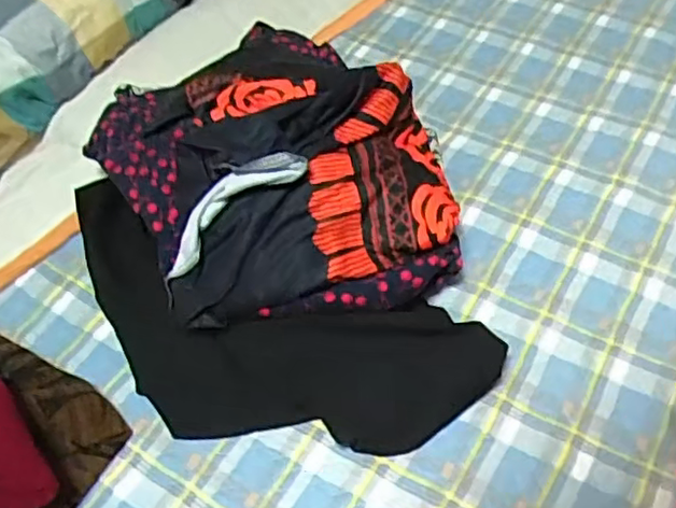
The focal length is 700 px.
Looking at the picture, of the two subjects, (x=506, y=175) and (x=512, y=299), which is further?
(x=506, y=175)

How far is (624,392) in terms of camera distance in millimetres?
636

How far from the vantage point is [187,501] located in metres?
0.608

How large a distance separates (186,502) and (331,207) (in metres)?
0.291

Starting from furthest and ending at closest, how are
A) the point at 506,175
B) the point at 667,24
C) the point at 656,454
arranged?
the point at 667,24 > the point at 506,175 > the point at 656,454

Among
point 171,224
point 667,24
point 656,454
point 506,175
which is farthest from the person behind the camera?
point 667,24

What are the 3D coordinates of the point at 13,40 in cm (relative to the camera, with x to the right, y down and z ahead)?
(-38.5, -25.3, 82.4)

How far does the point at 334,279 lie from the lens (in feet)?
2.128

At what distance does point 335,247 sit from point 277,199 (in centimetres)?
6.9

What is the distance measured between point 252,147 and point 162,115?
16.1 cm

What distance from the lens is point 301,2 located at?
111.4 centimetres

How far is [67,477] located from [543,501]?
414 mm

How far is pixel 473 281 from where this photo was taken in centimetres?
72.0

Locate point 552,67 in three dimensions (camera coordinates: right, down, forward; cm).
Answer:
(29.1, -25.3, 94.2)

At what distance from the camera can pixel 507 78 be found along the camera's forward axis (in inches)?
36.70

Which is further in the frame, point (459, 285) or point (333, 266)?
point (459, 285)

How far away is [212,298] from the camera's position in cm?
65.1

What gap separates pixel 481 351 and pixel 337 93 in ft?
0.927

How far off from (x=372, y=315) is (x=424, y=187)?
13.0cm

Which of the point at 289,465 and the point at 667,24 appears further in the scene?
the point at 667,24

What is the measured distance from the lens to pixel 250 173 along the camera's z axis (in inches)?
24.87

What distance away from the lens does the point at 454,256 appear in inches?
26.78

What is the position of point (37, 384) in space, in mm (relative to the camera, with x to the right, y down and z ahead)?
(-287, 125, 663)
